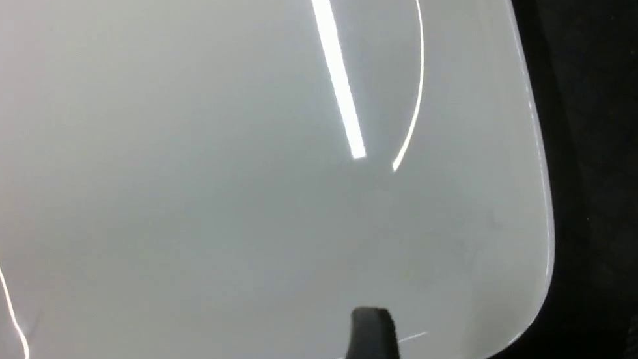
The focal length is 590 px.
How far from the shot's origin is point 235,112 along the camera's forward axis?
8.06 inches

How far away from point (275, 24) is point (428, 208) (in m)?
0.08

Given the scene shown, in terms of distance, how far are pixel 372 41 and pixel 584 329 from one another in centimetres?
10.5

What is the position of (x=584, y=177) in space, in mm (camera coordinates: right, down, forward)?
(74, 0, 168)

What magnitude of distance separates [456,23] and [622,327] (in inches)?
3.86

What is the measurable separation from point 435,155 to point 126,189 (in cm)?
11.7

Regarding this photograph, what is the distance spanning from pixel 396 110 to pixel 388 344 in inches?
3.89

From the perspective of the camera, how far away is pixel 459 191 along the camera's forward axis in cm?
17.7

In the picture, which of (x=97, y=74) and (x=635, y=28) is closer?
(x=635, y=28)

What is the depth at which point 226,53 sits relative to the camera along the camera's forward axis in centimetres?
20.6

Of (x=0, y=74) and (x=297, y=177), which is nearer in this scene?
(x=297, y=177)

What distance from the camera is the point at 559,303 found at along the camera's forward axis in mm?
171

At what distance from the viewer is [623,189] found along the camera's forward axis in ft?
0.54

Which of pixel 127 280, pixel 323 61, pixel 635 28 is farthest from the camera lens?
pixel 127 280

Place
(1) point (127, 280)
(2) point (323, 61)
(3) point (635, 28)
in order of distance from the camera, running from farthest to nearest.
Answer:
(1) point (127, 280)
(2) point (323, 61)
(3) point (635, 28)

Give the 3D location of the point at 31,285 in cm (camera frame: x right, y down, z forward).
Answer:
(-11.9, 4.4, 23.9)

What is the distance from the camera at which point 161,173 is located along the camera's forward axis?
21.7 centimetres

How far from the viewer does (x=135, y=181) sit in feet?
0.73

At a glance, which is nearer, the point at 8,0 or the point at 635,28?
the point at 635,28

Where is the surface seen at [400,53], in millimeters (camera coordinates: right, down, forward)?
(25, -39, 183)

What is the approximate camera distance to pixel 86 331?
22.9 cm

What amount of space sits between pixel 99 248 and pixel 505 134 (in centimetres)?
15.5

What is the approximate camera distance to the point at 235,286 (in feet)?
0.68
